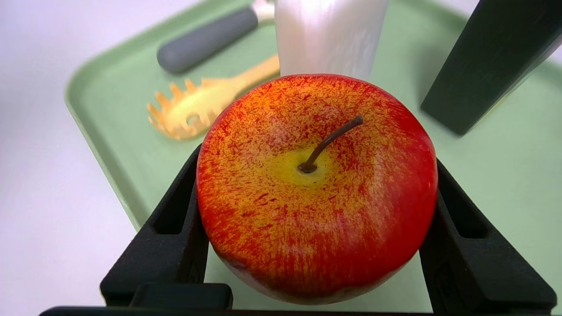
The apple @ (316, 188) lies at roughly 8.0 cm from the camera.
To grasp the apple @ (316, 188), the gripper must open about 6.9 cm.
